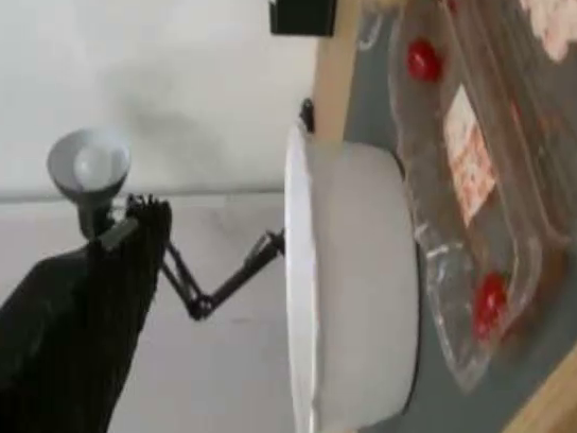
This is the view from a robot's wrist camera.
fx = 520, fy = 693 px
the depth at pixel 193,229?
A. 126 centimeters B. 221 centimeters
A
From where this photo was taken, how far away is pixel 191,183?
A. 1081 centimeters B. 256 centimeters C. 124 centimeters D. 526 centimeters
C
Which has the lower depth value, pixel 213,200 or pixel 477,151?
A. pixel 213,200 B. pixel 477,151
B
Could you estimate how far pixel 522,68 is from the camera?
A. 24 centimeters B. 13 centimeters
A
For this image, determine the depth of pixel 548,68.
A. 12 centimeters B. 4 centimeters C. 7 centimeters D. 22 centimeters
D
